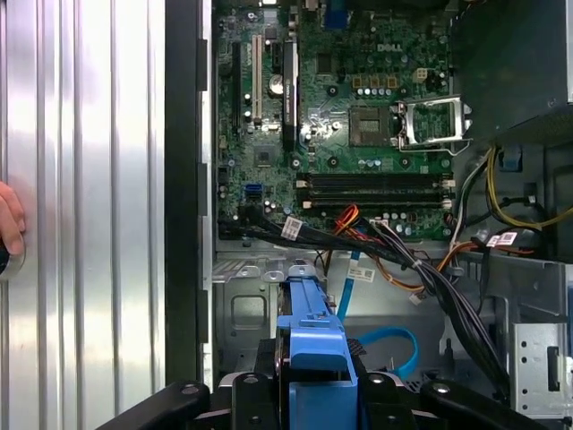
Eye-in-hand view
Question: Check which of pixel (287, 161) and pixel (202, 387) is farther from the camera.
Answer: pixel (287, 161)

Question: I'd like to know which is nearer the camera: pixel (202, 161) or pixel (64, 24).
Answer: pixel (202, 161)

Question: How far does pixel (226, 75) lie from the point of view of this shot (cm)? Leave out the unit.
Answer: 36.7

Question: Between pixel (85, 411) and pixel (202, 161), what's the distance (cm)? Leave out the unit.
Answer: 33.6

